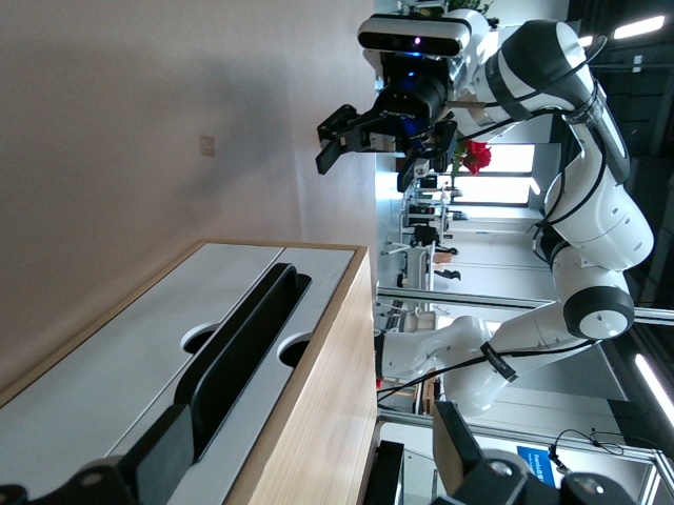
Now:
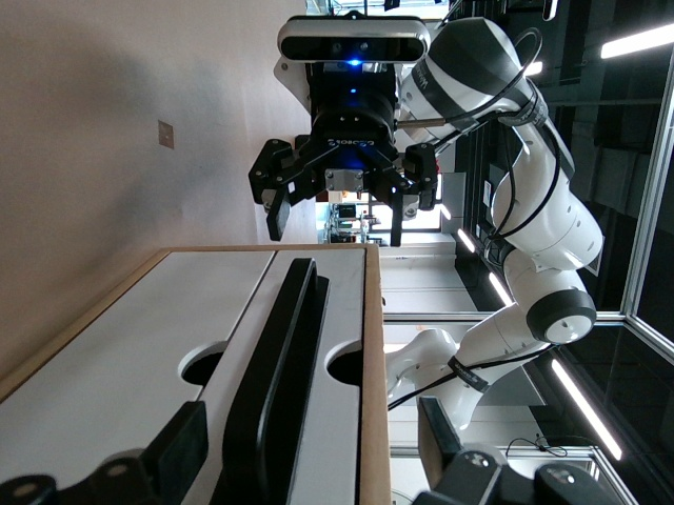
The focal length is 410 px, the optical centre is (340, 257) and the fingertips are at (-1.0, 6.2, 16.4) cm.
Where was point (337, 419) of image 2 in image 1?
[268, 389]
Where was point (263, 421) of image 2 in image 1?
[201, 384]
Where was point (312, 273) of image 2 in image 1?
[287, 275]
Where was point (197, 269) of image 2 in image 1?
[221, 259]
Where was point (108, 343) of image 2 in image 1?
[143, 317]
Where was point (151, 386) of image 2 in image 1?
[161, 352]
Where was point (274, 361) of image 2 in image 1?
[224, 345]
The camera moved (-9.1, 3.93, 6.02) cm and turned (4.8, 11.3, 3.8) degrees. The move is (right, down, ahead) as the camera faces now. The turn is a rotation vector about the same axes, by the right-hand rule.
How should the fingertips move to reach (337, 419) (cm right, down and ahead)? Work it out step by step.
Same point in image 1: (268, 389)
Lens distortion: small
With the camera's turn undone = (268, 389) rotated by (-4.8, -11.3, -3.8) degrees = (188, 445)
Shift in x = 188 - 337 = -149 px
Pixels from centre = 188 - 340 = -152 px
Depth = (focal length * move right - pixels from centre * move ahead) / shift = (410 * (-9.1) - (-152) * 6.02) / (-149) = (-3731 - (-915.04)) / (-149) = -2815.96 / (-149) = 18.9 cm
Right of the camera = (x - centre x) * depth / focal length = (337 - 340) * 18.9 / 410 = -0.1 cm
Down from the camera = (y - centre y) * depth / focal length = (419 - 257) * 18.9 / 410 = 7.5 cm
Offset = (right, down, depth) - fingertips = (-0.1, 7.5, 18.9) - (-1.0, 6.2, 16.4) = (0.9, 1.3, 2.5) cm
Would closing now pinch that exact spot? no
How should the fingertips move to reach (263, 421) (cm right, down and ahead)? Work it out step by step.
Same point in image 1: (201, 384)
Lens distortion: small
With the camera's turn undone = (201, 384) rotated by (-4.8, -11.3, -3.8) degrees = (108, 450)
Shift in x = 108 - 263 = -155 px
Pixels from centre = 108 - 340 = -232 px
Depth = (focal length * move right - pixels from centre * move ahead) / shift = (410 * (-9.1) - (-232) * 6.02) / (-155) = (-3731 - (-1396.64)) / (-155) = -2334.36 / (-155) = 15.1 cm
Right of the camera = (x - centre x) * depth / focal length = (263 - 340) * 15.1 / 410 = -2.8 cm
Down from the camera = (y - centre y) * depth / focal length = (421 - 257) * 15.1 / 410 = 6.0 cm
Offset = (right, down, depth) - fingertips = (-2.8, 6.0, 15.1) - (-1.0, 6.2, 16.4) = (-1.8, -0.2, -1.3) cm
Would closing now pinch that exact spot? yes
